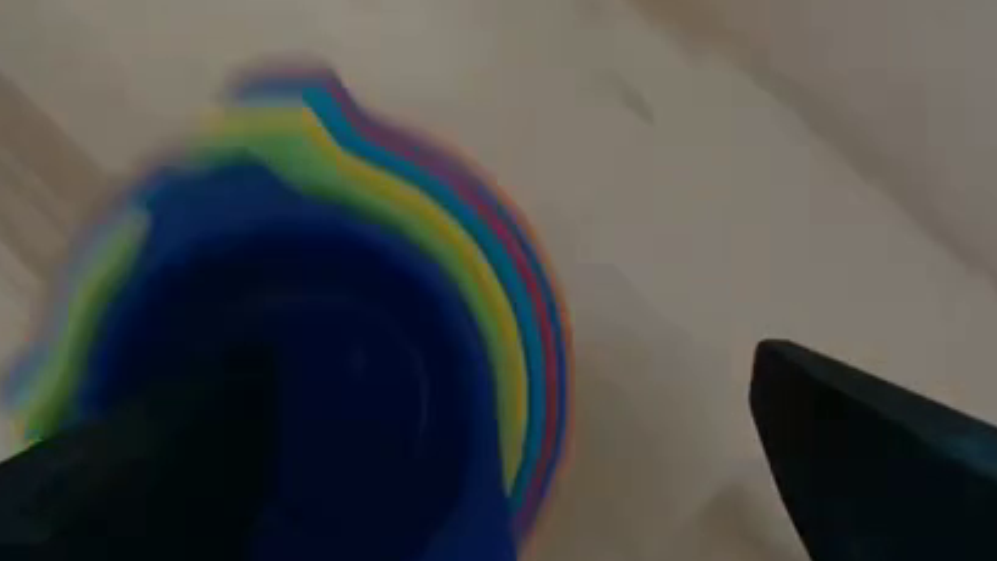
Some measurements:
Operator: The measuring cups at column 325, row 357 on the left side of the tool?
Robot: yes
